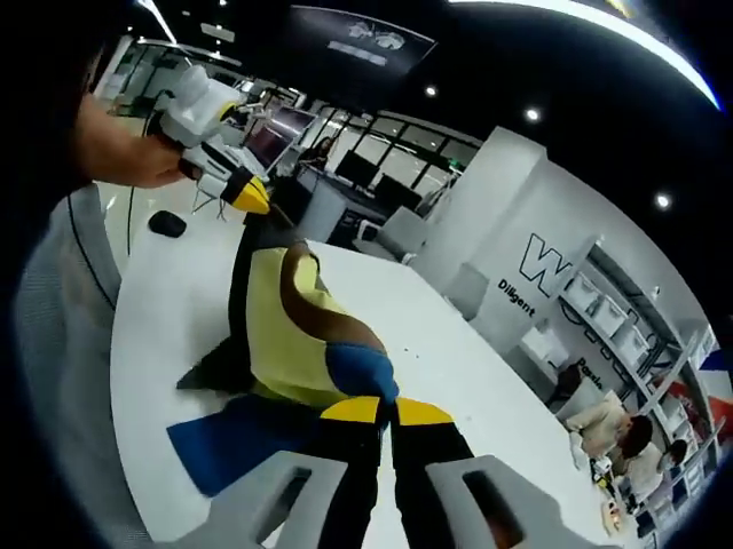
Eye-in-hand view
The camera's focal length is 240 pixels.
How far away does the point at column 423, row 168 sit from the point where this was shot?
354 centimetres.
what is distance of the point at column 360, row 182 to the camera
285 centimetres.
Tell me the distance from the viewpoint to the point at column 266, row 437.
22 centimetres.
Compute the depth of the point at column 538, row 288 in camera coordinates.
216 centimetres.
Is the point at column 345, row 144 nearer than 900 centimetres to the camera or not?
Yes.
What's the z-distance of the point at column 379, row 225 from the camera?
244 centimetres.
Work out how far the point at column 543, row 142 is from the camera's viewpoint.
208 centimetres.
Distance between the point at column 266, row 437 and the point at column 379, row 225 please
237 centimetres.
